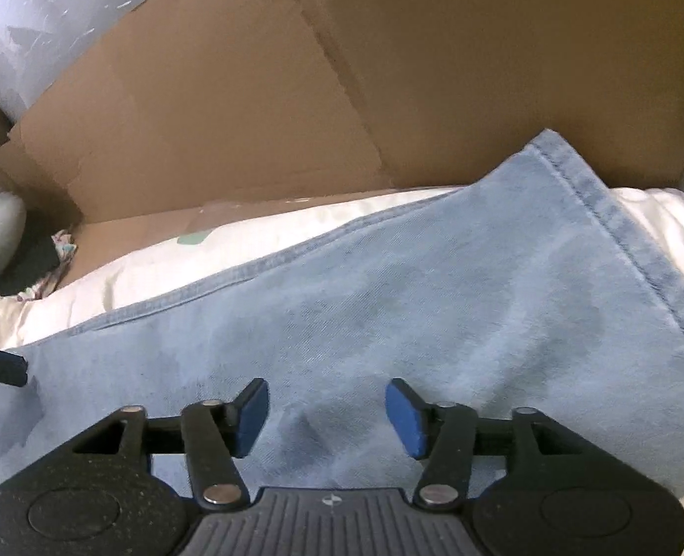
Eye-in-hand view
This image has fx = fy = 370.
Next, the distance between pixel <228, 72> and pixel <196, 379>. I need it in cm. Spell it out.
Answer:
twenty centimetres
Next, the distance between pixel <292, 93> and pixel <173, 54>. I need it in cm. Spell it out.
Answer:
ten centimetres
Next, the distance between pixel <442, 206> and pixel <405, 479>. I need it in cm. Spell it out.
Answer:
fifteen centimetres
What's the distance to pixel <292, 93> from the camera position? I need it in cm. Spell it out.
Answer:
twenty-two centimetres
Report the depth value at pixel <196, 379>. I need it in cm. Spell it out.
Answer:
nineteen centimetres
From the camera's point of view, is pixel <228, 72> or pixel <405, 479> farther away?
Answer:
pixel <228, 72>
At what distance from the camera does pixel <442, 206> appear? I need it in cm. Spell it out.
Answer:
twenty centimetres
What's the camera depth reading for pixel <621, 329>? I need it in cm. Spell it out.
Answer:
twelve centimetres
